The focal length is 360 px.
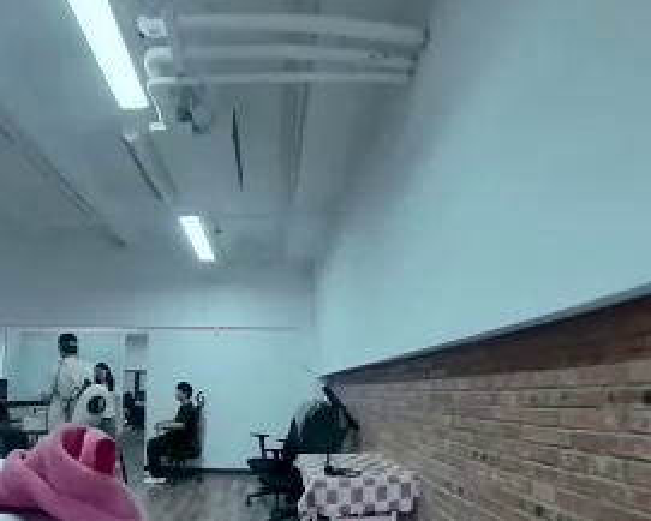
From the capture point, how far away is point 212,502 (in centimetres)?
300.3

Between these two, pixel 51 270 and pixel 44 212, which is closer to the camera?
pixel 44 212

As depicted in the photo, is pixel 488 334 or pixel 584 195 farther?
pixel 488 334

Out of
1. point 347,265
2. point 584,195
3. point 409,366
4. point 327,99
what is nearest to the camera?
point 584,195

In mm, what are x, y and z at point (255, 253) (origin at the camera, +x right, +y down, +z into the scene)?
(-972, -118, 5075)

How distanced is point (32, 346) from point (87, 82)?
442.4cm

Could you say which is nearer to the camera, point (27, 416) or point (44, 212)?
point (27, 416)

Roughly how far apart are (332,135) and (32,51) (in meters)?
2.194

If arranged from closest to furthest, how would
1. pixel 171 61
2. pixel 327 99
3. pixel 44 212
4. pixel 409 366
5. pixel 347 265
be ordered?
pixel 171 61 → pixel 409 366 → pixel 327 99 → pixel 347 265 → pixel 44 212

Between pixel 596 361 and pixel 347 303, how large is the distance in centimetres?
236.7

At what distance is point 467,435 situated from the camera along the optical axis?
4.500 ft

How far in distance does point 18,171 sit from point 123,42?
2.578 meters

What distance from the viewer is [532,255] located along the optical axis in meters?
0.960

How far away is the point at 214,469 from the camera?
4087 millimetres

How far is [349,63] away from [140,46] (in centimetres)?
104.7

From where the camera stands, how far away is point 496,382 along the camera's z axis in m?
1.256

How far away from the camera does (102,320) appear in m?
4.518

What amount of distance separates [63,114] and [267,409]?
399.3cm

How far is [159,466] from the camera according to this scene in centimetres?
381.4

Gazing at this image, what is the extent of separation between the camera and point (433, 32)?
5.001 ft

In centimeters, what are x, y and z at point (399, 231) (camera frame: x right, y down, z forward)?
(39.9, -15.9, 198.7)

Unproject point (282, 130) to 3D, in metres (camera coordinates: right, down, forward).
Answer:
(-0.326, -1.050, 2.914)

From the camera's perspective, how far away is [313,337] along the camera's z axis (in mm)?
4785
